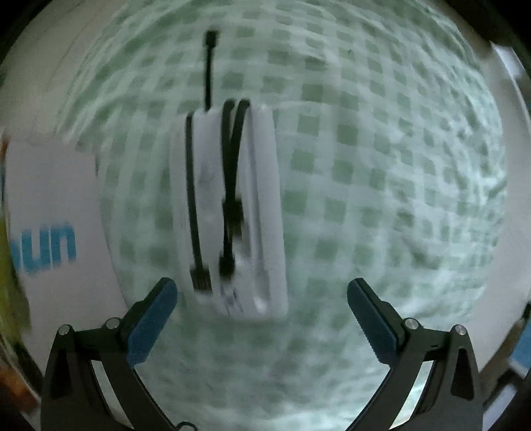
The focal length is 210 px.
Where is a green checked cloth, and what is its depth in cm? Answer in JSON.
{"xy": [382, 172], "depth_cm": 11.5}
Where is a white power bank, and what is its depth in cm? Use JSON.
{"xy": [252, 206], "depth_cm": 11.5}
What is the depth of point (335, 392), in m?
0.136
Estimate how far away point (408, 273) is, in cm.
12.2
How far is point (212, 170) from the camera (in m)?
0.109
